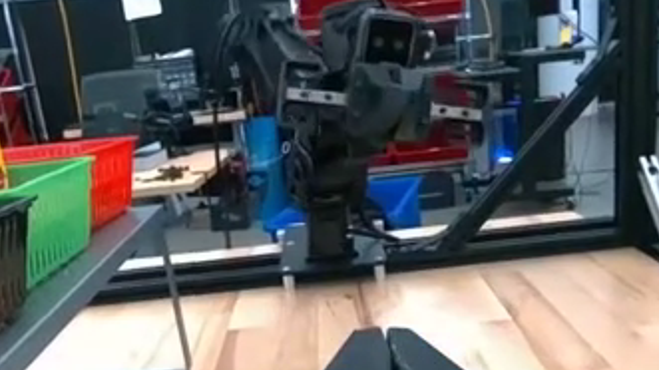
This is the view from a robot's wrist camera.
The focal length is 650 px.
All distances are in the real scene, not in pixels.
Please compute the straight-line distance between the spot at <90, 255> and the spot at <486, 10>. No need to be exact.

15 ft

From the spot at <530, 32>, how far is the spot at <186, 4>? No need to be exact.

8 ft

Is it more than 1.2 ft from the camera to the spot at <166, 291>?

yes

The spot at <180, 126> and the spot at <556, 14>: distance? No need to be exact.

9 ft

